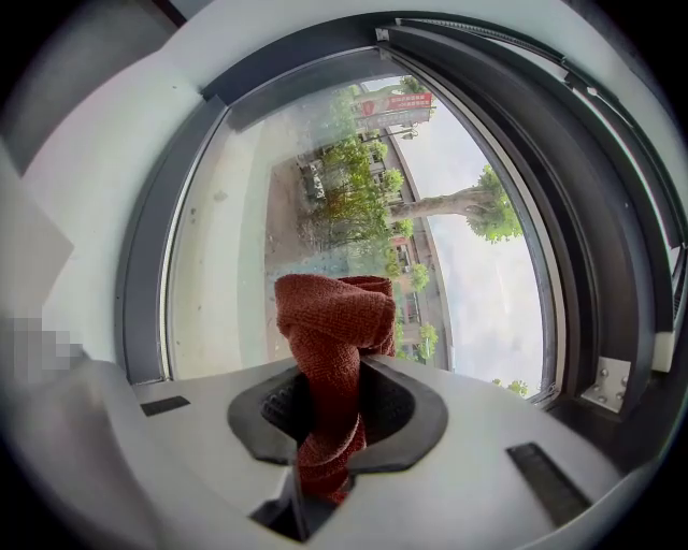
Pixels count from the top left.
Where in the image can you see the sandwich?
I don't see a sandwich.
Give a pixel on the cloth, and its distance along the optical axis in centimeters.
(332, 323), 7.8 centimeters
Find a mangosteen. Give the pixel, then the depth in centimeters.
I don't see a mangosteen.
